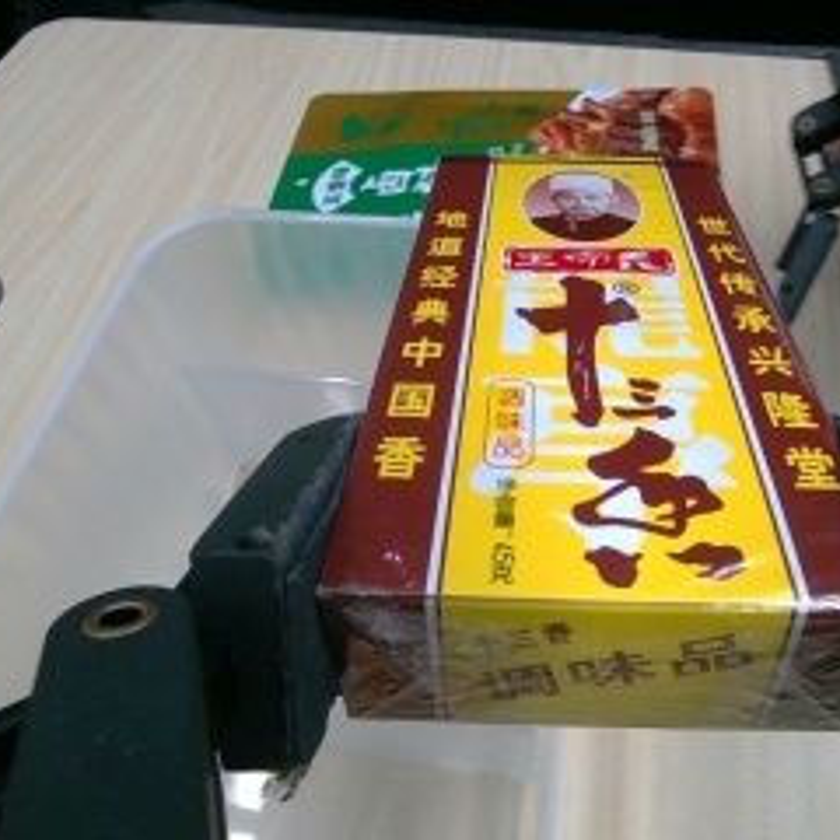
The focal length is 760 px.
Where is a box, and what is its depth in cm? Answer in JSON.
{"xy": [610, 565], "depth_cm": 7.3}
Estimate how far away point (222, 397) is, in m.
0.260
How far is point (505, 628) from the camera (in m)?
0.072
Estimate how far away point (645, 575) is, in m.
0.073
